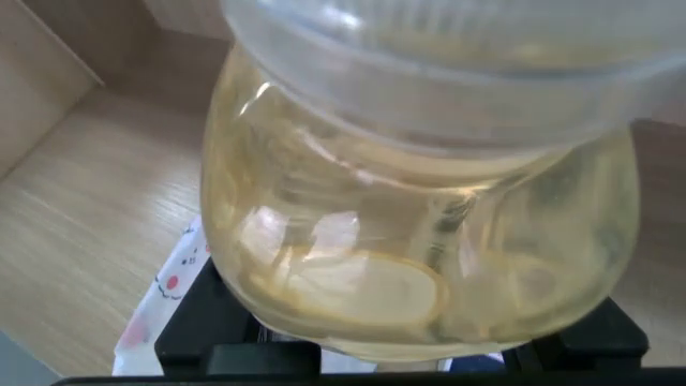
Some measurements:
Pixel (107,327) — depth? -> 34.0 cm.
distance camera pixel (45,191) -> 45.2 cm.
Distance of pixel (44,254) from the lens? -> 39.8 cm.
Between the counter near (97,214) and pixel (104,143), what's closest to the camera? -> The counter near (97,214).
